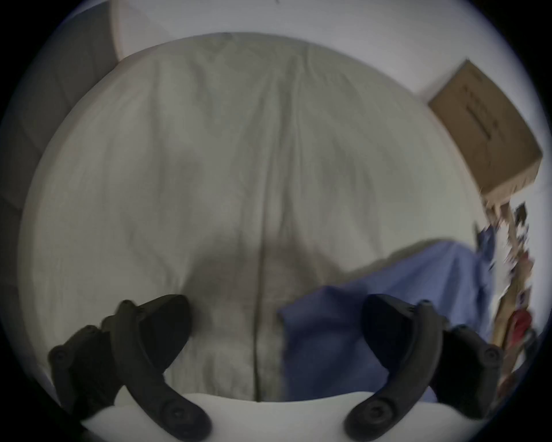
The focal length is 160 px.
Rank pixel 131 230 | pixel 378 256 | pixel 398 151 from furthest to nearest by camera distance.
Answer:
1. pixel 398 151
2. pixel 378 256
3. pixel 131 230

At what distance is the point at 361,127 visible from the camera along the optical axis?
5.99 inches

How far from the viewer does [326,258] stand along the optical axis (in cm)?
9.5

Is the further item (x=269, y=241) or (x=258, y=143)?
(x=258, y=143)

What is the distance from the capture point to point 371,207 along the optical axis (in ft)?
0.379

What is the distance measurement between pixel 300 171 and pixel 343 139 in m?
0.070

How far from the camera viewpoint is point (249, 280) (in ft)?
0.271

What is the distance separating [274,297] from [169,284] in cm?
5.9

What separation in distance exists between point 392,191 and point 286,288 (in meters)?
0.130

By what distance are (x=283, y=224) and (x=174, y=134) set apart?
0.110m

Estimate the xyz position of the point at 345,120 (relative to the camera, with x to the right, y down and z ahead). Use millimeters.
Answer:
(77, -113, 149)

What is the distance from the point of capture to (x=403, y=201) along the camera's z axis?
0.129 metres

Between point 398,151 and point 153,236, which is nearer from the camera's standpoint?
point 153,236

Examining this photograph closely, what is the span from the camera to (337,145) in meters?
0.130

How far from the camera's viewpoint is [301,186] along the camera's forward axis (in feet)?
0.352

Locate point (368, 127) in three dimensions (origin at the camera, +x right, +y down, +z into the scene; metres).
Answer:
(0.112, -0.114, 0.157)

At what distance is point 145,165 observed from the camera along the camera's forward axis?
0.089 m

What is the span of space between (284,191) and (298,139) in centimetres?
5.2

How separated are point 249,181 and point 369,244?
0.306 feet

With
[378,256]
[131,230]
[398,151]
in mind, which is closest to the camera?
[131,230]

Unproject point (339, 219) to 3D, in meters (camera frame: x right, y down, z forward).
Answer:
(0.042, -0.001, 0.105)

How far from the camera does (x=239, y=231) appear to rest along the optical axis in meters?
0.090
